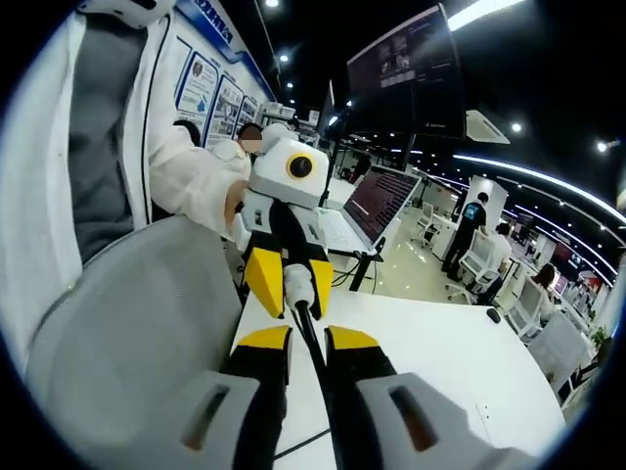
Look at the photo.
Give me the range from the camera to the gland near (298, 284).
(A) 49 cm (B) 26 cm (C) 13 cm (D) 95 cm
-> C
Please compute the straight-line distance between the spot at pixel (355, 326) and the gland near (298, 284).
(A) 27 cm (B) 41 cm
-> B
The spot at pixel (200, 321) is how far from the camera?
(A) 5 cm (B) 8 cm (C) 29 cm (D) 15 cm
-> C
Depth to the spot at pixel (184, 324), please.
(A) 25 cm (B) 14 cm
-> A
